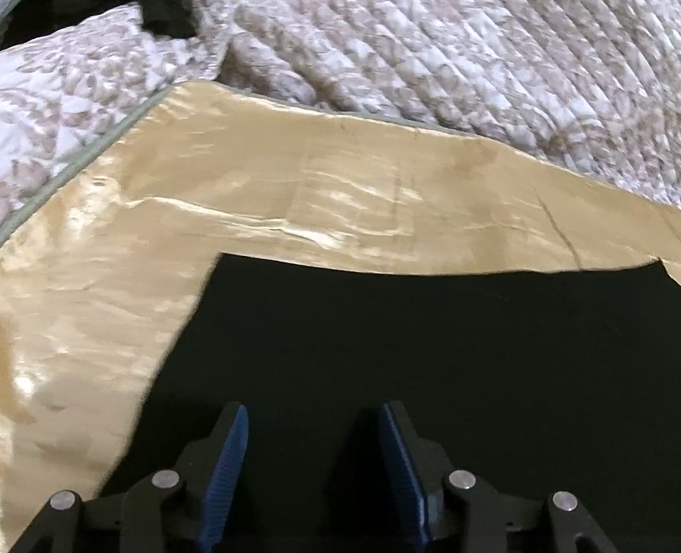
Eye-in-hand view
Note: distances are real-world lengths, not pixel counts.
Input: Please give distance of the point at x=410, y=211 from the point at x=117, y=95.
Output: 29.2cm
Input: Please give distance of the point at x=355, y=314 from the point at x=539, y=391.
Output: 9.3cm
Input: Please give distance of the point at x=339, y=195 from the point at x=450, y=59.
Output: 29.1cm
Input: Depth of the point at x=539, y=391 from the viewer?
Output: 13.6cm
